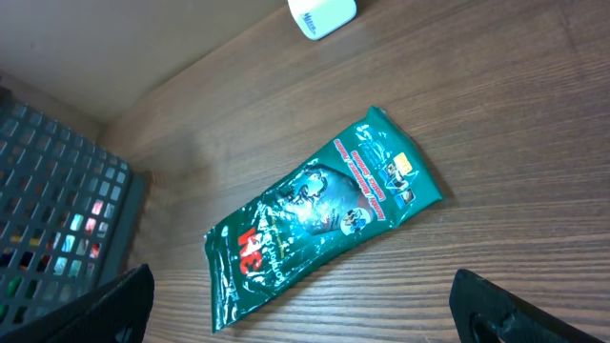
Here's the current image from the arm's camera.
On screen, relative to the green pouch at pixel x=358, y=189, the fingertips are lower.
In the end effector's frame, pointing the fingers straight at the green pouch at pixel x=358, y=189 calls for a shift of 6 centimeters right and 8 centimeters down.
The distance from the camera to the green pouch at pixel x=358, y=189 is 32 centimeters.
